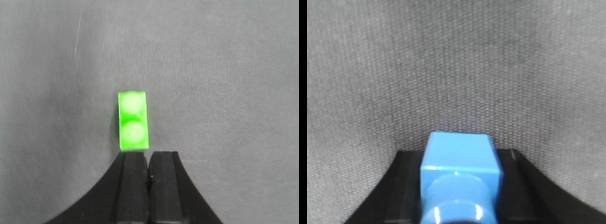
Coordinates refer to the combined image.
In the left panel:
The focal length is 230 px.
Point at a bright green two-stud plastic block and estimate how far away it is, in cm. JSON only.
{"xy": [133, 120], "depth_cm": 25.3}
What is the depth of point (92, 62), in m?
0.298
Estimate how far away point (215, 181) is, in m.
0.289
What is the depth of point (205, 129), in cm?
30.1
